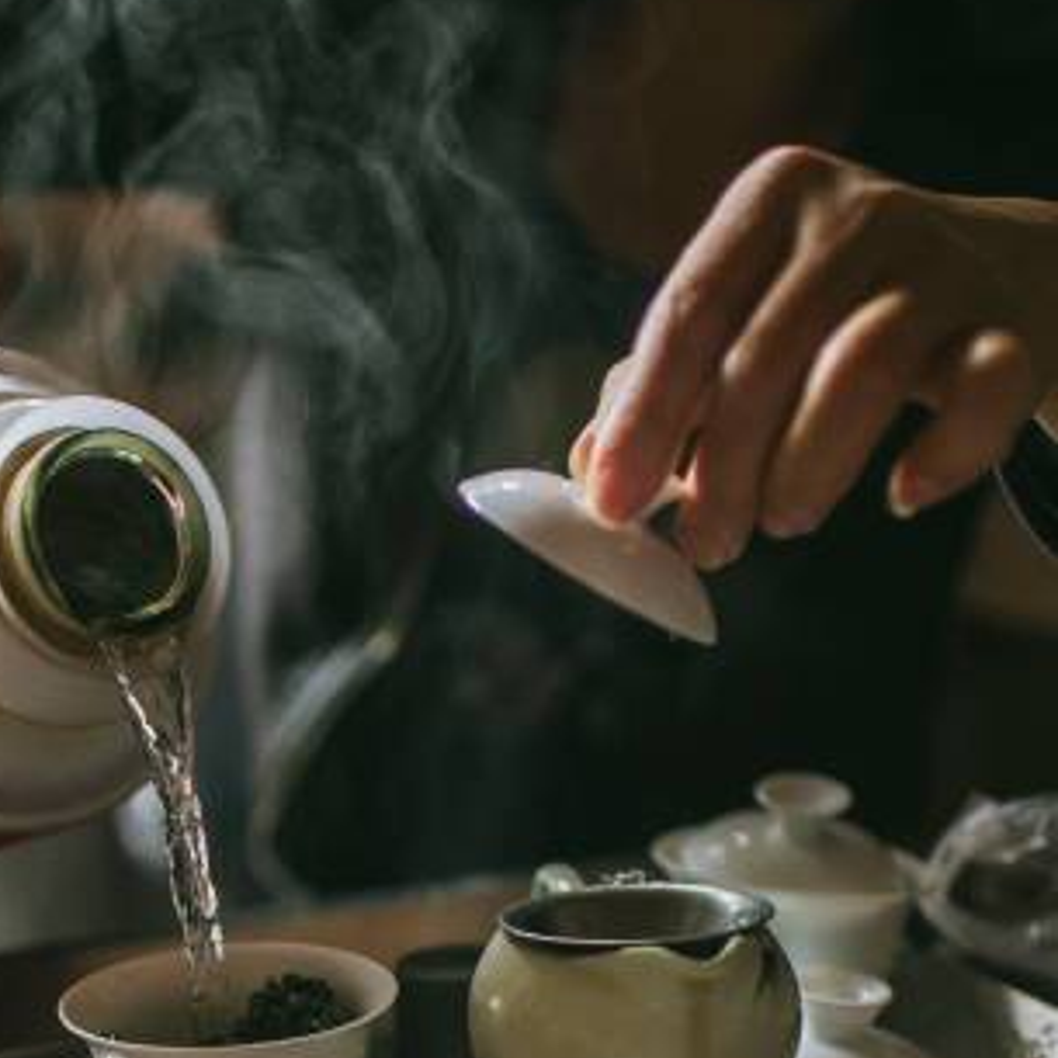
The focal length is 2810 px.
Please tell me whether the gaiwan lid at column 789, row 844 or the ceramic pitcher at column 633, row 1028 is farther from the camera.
The gaiwan lid

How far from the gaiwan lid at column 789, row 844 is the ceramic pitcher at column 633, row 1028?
20.8cm

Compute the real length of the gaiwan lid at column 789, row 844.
7.7cm

